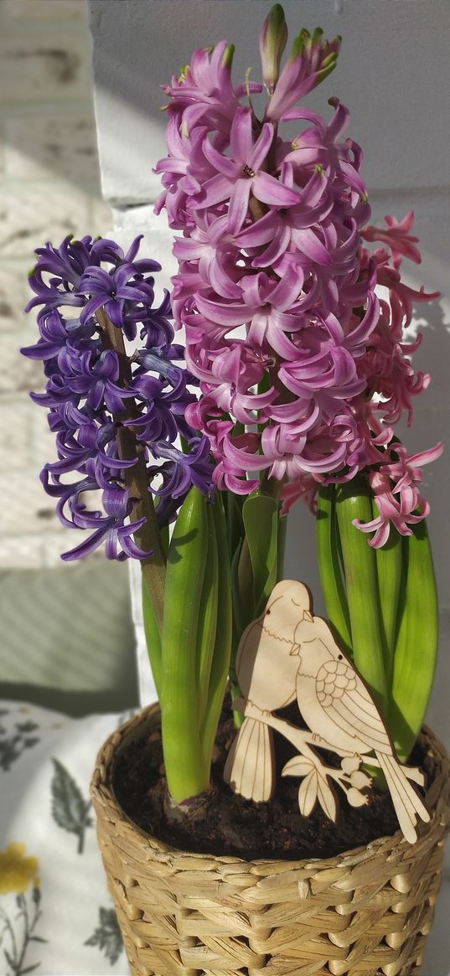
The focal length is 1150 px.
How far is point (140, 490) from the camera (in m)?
0.418
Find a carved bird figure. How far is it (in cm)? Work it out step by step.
Location: (348, 714)
Endpoints: (297, 626), (416, 839)
Apparent size = √((416 − 297)² + (839 − 626)²) = 244 px
Physical size ≈ 8.9 cm
Distance from the camera = focal length × physical size / apparent size = 1150 × 8.9 / 244 = 41.9 cm
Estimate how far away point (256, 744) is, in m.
0.439
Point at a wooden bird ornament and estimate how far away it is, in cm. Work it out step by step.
Location: (323, 707)
Endpoints: (259, 617), (409, 841)
Apparent size = √((409 − 259)² + (841 − 617)²) = 270 px
Physical size ≈ 10.0 cm
Distance from the camera = focal length × physical size / apparent size = 1150 × 10.0 / 270 = 42.6 cm
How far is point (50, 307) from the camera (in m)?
0.402
